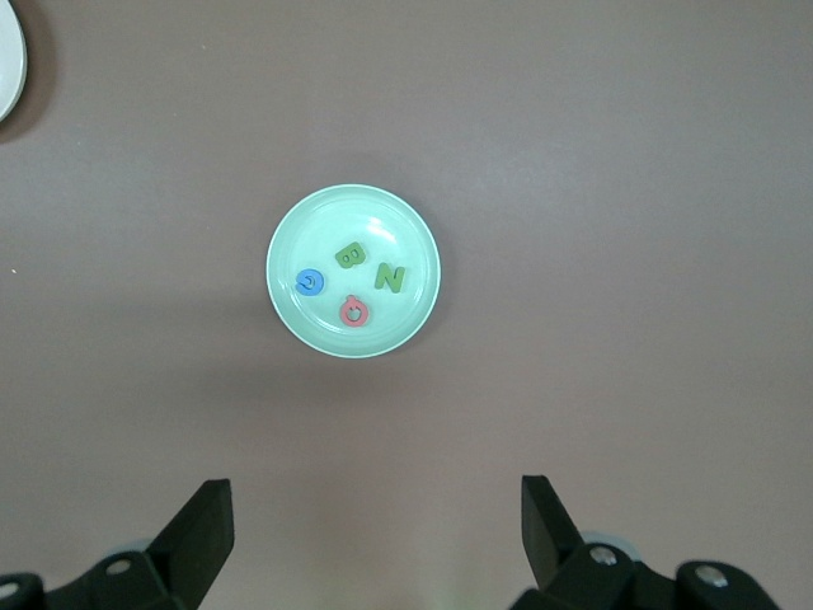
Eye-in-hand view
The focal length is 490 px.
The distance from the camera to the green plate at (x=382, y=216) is 57.0 centimetres.
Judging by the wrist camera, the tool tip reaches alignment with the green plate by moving up.
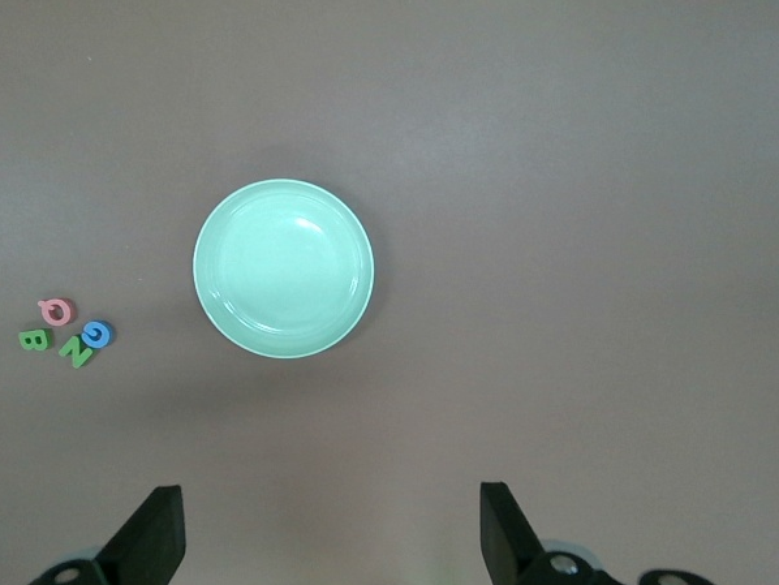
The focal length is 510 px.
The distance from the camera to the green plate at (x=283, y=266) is 57.5 centimetres.
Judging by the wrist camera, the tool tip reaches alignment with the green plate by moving up.
